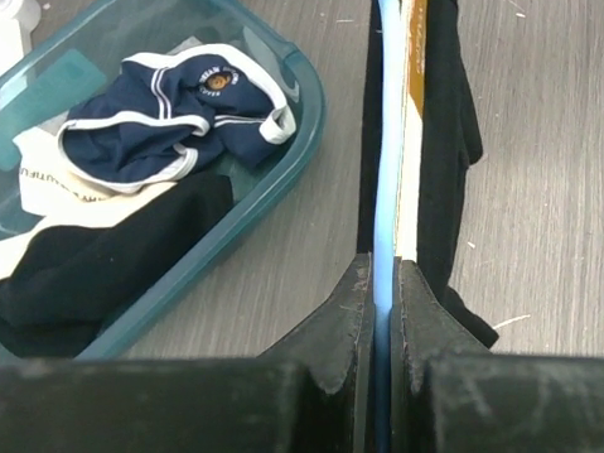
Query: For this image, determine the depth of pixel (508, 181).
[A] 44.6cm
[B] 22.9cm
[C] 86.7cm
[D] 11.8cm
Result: A
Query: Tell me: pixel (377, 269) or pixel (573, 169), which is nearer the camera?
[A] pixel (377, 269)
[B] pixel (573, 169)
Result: A
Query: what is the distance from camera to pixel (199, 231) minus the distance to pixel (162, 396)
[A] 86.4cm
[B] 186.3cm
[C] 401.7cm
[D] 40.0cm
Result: D
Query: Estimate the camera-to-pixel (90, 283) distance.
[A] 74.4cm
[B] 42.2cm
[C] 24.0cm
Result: B
